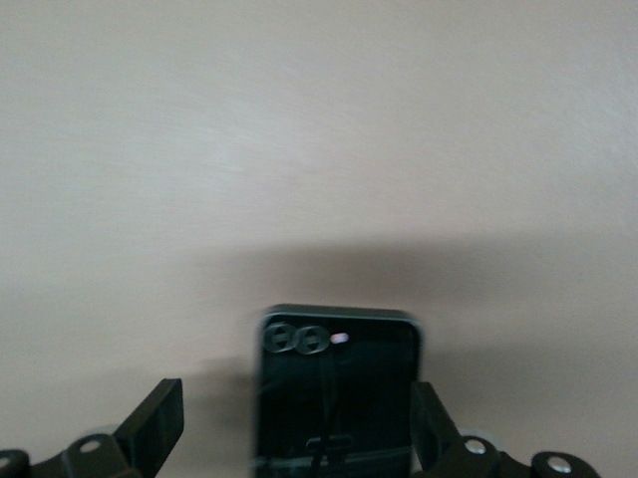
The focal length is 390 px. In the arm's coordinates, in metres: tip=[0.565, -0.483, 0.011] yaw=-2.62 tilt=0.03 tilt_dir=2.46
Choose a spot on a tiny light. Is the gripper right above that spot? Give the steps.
Tiny light: pixel (340, 339)
Going straight down, the gripper lands at: (297, 389)
Offset right in the image ≈ 0.019 m
Offset up in the image ≈ 0.021 m
Image right, in the arm's axes = (cos(yaw), sin(yaw)) = (cos(-2.62), sin(-2.62)) = (-0.867, -0.498)
Image up, in the arm's axes = (-sin(yaw), cos(yaw)) = (0.498, -0.867)
Move = offset right · image right + offset up · image up = 0.019 · (-0.867, -0.498) + 0.021 · (0.498, -0.867) = (-0.006, -0.028) m
New position = tip + move = (0.565, -0.483) + (-0.006, -0.028) = (0.559, -0.511) m
Distance to move = √((-0.006)² + (-0.028)²) = 0.029 m
Lined up (within 0.02 m)? 0.029 ≥ 0.02, so no
